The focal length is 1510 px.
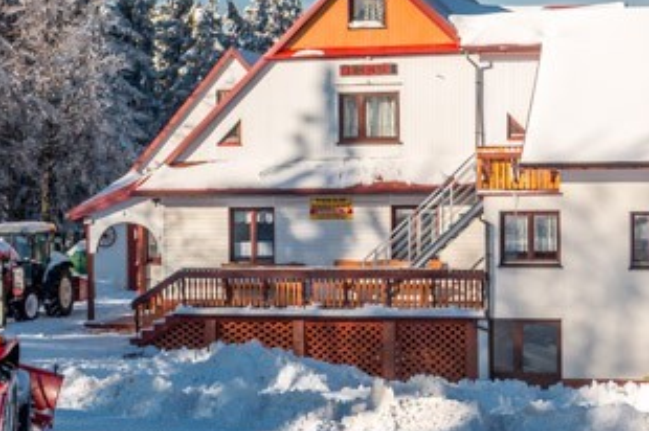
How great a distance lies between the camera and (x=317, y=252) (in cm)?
3816

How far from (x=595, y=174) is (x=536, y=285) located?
8.90 ft

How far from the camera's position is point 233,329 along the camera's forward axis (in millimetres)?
34186

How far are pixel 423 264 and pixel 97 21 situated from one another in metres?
33.5

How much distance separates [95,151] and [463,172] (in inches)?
1156

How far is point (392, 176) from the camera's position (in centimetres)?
3785

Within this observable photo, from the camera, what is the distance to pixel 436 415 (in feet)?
77.9

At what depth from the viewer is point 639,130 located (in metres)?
32.9

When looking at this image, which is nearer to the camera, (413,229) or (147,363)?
(147,363)

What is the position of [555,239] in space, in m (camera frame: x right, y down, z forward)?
(5.05, 0.53, 33.55)

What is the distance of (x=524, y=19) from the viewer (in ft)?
132

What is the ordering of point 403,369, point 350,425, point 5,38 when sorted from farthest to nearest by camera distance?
point 5,38 → point 403,369 → point 350,425

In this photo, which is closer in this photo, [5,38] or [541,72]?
[541,72]

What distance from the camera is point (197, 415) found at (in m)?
24.2

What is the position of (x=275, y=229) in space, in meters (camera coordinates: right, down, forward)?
(-1.25, 0.35, 38.50)

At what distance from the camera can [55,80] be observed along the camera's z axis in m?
59.8

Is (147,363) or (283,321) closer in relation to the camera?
(147,363)

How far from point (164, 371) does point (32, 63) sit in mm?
34655

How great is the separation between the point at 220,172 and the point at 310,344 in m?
6.88

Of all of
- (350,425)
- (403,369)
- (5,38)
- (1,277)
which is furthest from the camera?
(5,38)

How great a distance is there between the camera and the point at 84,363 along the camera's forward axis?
92.3 ft

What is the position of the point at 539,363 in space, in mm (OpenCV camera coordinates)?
(4678, 3229, 33418)

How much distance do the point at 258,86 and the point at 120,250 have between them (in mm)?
21143
